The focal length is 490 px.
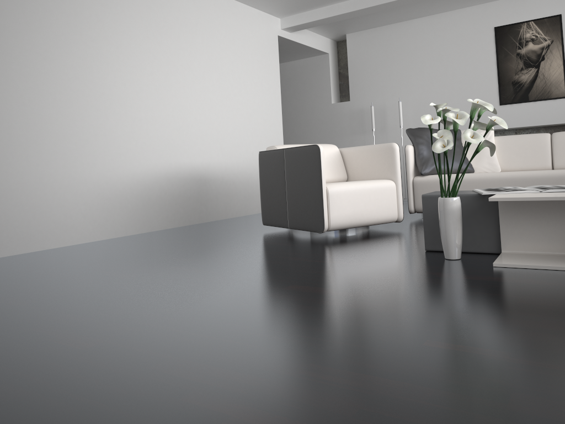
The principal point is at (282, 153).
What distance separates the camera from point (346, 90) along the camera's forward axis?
767 centimetres

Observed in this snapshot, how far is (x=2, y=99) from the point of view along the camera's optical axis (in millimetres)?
3405

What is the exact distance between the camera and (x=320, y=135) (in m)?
7.61

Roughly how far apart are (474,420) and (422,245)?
2046mm

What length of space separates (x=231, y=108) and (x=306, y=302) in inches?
153

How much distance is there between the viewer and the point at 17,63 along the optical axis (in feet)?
11.5

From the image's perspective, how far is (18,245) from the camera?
343cm

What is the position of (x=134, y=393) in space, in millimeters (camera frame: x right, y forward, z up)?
(-339, 1111, -548)

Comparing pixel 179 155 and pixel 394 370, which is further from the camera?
pixel 179 155

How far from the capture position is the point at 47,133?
3.67m

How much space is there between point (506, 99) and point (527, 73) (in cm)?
39

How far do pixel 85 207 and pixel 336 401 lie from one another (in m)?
3.33

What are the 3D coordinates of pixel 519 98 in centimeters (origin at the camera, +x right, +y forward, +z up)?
(294, 602, 68)

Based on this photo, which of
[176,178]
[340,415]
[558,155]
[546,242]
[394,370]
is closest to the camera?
[340,415]

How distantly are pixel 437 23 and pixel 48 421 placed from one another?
6581 millimetres

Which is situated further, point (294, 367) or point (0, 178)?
point (0, 178)

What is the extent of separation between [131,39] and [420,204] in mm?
2955

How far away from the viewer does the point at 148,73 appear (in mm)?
4515

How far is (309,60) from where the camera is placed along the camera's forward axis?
25.3ft

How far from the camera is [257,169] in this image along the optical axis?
581cm

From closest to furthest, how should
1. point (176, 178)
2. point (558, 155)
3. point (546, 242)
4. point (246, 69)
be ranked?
point (546, 242), point (558, 155), point (176, 178), point (246, 69)

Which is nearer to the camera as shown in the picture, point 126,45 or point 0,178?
point 0,178

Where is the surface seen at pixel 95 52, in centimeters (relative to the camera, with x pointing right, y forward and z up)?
(-156, 406, 85)
